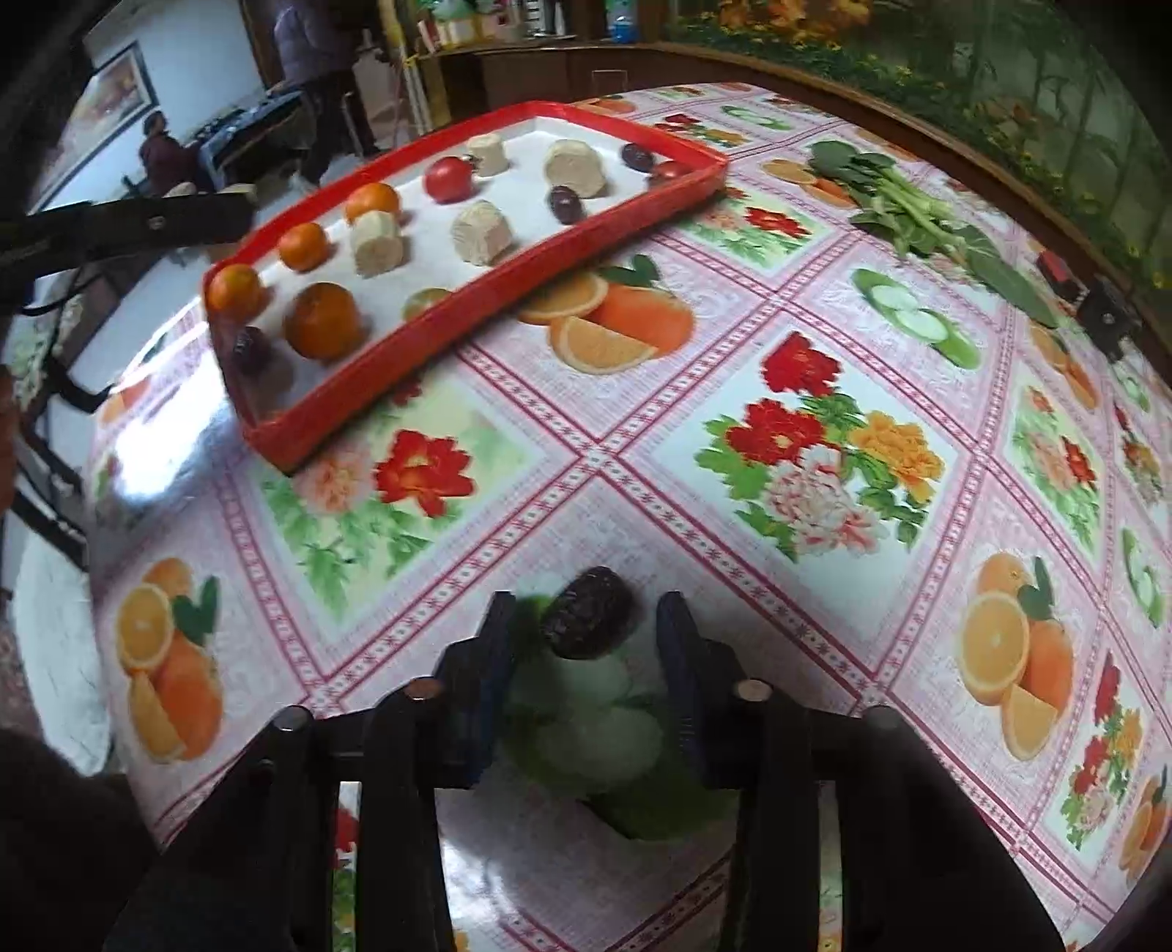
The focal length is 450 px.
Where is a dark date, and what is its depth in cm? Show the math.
Position in the image: (587, 614)
Endpoints: (554, 654), (626, 582)
Size in pixels = √((626 - 554)² + (654 - 582)²) = 102 px
True size ≈ 2.9 cm
Depth = focal length × true size / size in pixels = 450 × 2.9 / 102 = 12.8 cm
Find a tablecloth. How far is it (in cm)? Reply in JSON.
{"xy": [732, 512], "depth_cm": 13.9}
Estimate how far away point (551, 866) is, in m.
0.093
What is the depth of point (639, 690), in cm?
11.7
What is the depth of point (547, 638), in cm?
12.0
